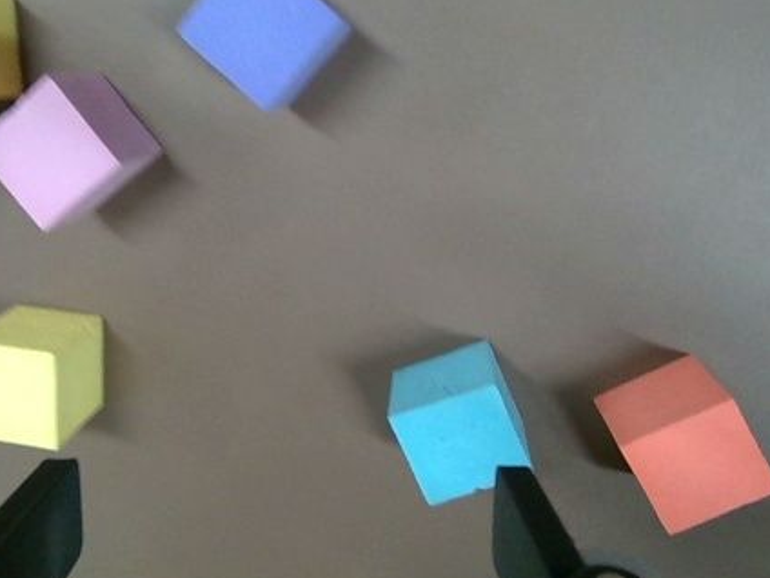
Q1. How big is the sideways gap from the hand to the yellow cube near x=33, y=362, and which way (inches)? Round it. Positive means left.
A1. 6

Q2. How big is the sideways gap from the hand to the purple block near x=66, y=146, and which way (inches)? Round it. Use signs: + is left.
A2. 5

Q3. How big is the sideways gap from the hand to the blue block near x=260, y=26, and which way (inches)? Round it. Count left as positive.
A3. 1

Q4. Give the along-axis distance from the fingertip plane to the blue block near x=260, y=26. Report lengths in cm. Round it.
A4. 19

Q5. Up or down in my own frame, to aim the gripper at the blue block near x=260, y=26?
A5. up

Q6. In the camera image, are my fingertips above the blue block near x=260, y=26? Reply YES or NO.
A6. NO

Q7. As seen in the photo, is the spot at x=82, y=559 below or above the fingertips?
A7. below

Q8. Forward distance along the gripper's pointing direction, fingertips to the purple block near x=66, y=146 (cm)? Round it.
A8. 21

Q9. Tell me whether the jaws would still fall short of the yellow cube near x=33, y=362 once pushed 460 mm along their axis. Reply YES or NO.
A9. NO

